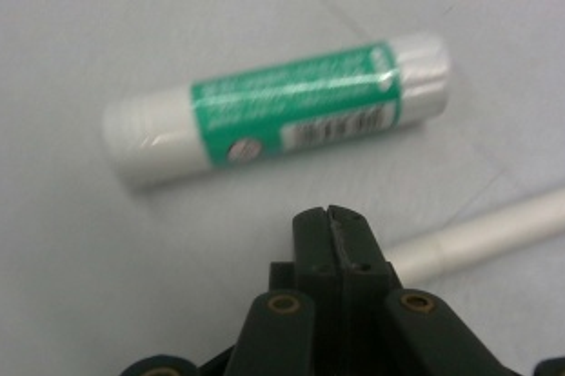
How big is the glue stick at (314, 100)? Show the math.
Real size ~ 9.6 cm
Edge pixels: (109, 146), (448, 71)
Size in the image = sqrt((448 - 109)**2 + (146 - 71)**2) = 347 px
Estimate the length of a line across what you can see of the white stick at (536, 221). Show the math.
Real size ~ 1.3 cm
Edge pixels: (529, 201), (542, 238)
Size in the image = sqrt((542 - 529)**2 + (238 - 201)**2) = 39 px
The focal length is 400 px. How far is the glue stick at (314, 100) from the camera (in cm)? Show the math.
Distance from the camera = focal length * real size / size in the image = 400 * 9.6 / 347 = 11.1 cm
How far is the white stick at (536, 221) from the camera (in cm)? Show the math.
Distance from the camera = focal length * real size / size in the image = 400 * 1.3 / 39 = 13.3 cm
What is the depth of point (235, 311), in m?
0.12
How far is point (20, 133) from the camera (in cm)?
13.4
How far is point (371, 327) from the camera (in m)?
0.08
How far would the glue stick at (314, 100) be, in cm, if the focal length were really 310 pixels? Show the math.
Distance from the camera = focal length * real size / size in the image = 310 * 9.6 / 347 = 8.6 cm
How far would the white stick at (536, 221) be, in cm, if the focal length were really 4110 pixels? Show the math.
Distance from the camera = focal length * real size / size in the image = 4110 * 1.3 / 39 = 137.0 cm
